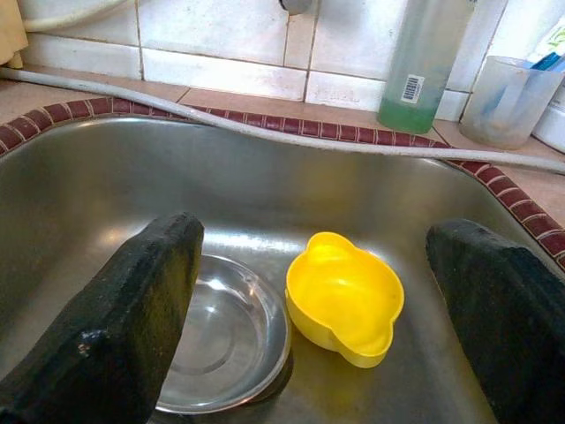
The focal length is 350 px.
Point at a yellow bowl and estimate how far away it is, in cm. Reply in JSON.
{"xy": [344, 296], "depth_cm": 34.4}
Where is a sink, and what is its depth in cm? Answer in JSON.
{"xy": [107, 177], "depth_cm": 34.4}
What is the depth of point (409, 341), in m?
0.328
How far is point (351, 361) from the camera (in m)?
0.270
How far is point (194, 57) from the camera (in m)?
0.399
